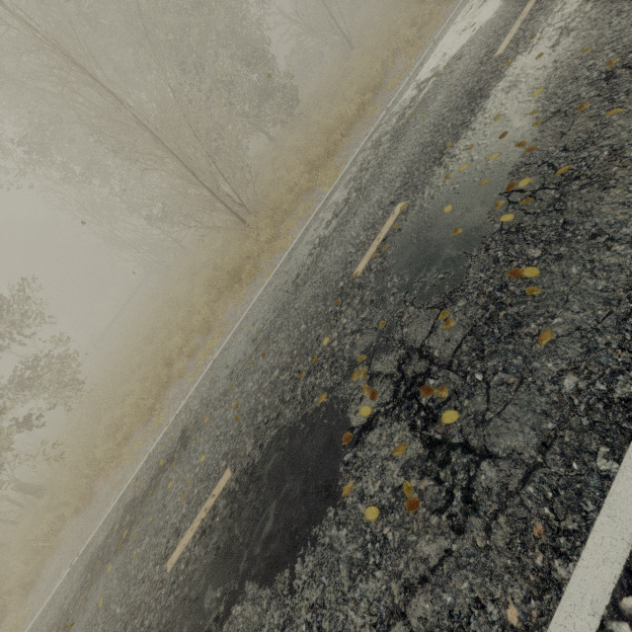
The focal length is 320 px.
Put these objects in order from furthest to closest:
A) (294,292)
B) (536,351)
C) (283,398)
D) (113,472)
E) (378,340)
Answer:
(113,472), (294,292), (283,398), (378,340), (536,351)

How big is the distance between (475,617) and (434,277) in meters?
3.04

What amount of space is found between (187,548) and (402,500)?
3.35m

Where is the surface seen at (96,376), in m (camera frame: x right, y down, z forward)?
(-13.31, 3.68, 19.14)

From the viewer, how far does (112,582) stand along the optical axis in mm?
5215

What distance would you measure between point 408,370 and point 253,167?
2167 cm

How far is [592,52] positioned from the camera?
4070mm

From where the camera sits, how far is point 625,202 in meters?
2.79

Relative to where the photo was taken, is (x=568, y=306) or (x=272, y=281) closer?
(x=568, y=306)

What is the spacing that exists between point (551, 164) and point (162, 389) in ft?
34.3

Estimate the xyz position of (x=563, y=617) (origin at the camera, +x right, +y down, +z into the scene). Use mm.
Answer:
(1408, 1717, 1799)

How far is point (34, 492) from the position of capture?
12516mm

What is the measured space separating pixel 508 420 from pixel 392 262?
2668 mm

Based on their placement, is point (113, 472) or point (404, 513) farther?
point (113, 472)

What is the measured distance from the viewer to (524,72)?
16.0ft

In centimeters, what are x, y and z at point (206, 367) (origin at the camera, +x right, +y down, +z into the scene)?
(-271, 129, 784)

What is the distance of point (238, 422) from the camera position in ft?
16.9

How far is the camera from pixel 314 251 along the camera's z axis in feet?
22.6

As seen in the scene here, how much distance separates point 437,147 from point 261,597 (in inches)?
264

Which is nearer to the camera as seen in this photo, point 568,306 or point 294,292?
point 568,306

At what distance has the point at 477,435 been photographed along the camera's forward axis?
2.58m

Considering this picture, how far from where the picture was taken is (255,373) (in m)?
5.67

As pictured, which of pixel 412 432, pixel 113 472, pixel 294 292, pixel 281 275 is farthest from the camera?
pixel 113 472
